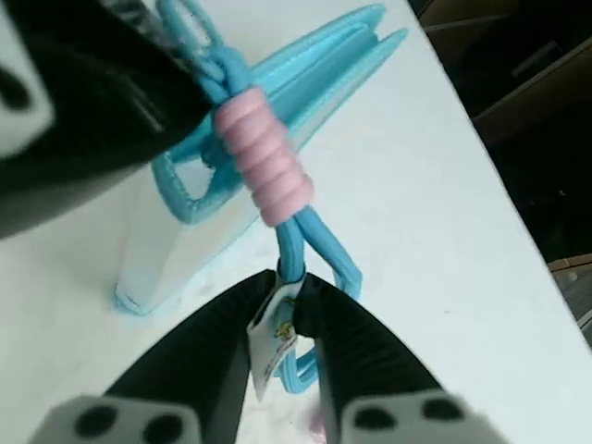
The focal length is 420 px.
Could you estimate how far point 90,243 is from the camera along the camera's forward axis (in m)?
0.282

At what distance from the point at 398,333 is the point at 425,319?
3.1 cm

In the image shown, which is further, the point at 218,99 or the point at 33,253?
the point at 33,253

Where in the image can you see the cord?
(328, 248)

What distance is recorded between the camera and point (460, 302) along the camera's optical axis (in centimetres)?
38.3

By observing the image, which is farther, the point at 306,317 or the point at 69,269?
the point at 69,269

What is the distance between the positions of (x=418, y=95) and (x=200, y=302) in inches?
12.10

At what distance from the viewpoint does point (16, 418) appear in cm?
23.8

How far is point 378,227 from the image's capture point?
0.369 m

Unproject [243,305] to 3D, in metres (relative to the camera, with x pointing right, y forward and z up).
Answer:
(-0.017, 0.115, -0.023)

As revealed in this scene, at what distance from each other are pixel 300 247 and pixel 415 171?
0.310 metres

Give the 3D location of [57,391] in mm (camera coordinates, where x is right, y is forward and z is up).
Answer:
(-148, 250, -101)

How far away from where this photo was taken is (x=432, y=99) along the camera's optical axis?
44.7cm

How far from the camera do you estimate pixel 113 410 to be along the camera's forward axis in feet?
0.242

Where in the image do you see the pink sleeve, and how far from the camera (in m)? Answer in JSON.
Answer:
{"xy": [264, 166], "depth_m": 0.114}

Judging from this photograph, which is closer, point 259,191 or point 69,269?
point 259,191

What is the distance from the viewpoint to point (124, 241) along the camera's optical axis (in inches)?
11.40

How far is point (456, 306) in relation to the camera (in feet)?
1.243

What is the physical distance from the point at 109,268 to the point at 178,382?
0.733 feet
